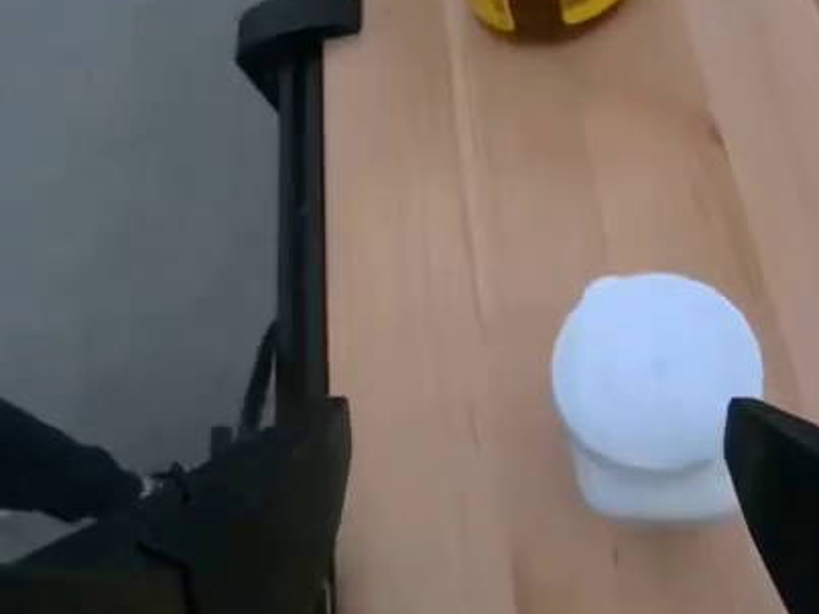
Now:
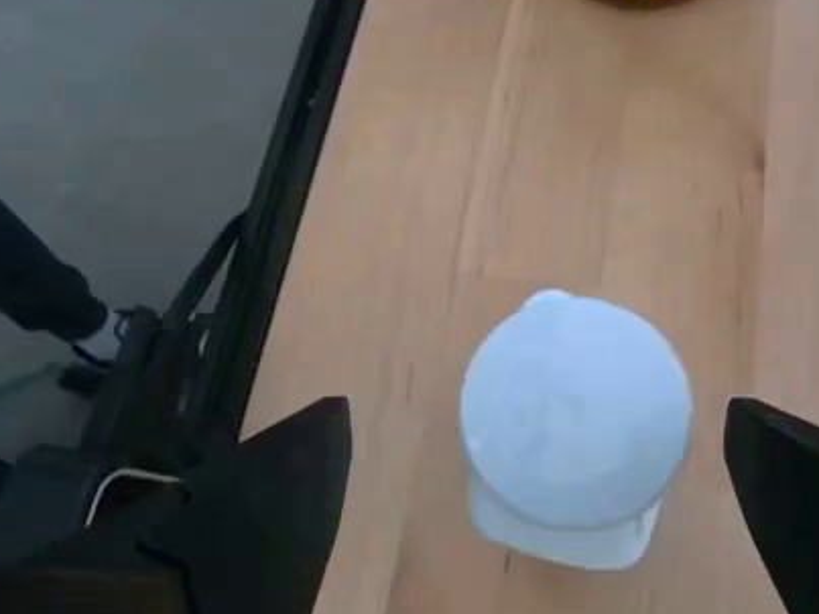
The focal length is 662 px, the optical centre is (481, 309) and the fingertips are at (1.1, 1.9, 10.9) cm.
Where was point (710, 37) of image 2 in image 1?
[635, 45]
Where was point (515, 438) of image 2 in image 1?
[617, 409]
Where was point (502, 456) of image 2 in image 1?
[609, 427]
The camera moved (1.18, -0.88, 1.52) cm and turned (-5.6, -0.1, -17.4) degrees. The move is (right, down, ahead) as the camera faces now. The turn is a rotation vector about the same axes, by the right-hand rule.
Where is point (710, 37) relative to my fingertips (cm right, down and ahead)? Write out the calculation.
In image 1: (635, 45)
Lens distortion: small
With the camera's turn undone = (635, 45) rotated by (5.6, 0.1, 17.4) degrees = (728, 30)
Parallax in x = 728 - 710 = 18 px
Pixels from centre = 728 - 481 = 247 px
Depth = (focal length · move right - pixels from centre · move ahead) / parallax = (662 · 1.18 - 247 · 1.52) / 18 = (781.16 - 375.44) / 18 = 405.72 / 18 = 22.5 cm
Right of the camera = (x - centre x) · depth / focal length = (710 - 481) · 22.5 / 662 = 7.8 cm
Down from the camera = (y - centre y) · depth / focal length = (37 - 309) · 22.5 / 662 = -9.2 cm
Offset = (right, down, depth) - fingertips = (7.8, -9.2, 22.5) - (1.1, 1.9, 10.9) = (6.7, -11.1, 11.6) cm
Would closing now pinch that exact spot? no
